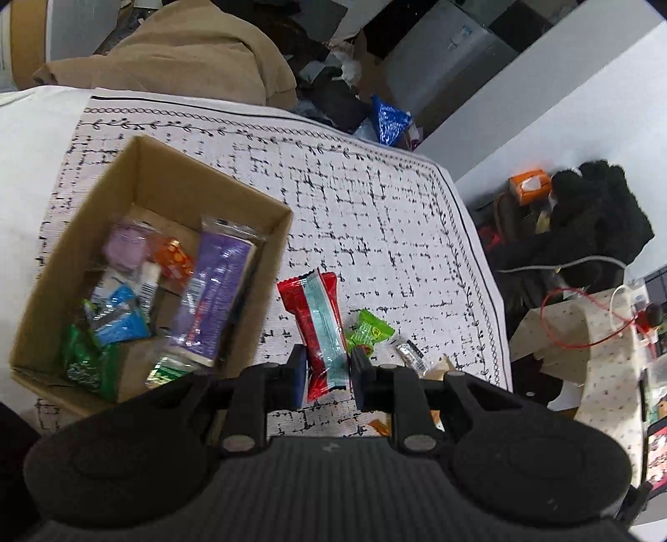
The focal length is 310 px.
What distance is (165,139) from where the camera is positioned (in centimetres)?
31.7

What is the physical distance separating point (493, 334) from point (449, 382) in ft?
1.53

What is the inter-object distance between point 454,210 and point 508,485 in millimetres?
589

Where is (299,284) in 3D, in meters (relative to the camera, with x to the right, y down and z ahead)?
(-0.015, 0.003, 0.153)

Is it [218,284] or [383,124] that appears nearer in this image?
[218,284]

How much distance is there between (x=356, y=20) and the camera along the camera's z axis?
137.7 centimetres

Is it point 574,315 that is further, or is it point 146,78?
point 574,315

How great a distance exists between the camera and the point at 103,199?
0.624ft

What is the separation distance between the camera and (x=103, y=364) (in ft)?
0.62

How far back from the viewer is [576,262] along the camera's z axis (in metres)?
0.63

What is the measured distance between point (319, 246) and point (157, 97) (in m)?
0.33

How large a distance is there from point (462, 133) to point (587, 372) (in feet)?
2.70

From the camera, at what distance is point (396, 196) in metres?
0.49

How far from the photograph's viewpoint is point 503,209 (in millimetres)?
890

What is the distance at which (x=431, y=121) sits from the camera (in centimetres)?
128.1

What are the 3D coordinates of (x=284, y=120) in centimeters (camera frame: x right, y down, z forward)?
(-7.0, -24.6, 43.5)

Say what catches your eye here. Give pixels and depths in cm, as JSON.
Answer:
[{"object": "orange tissue box", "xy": [530, 186], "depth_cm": 86.6}, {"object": "small silver wrapper", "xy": [413, 355], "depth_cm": 36.4}, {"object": "blue bag", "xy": [390, 121], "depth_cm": 108.9}, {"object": "open cardboard box", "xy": [146, 167], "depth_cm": 22.3}, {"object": "green candy packet", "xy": [369, 332], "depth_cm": 33.7}]

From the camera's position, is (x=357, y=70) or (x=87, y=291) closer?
(x=87, y=291)
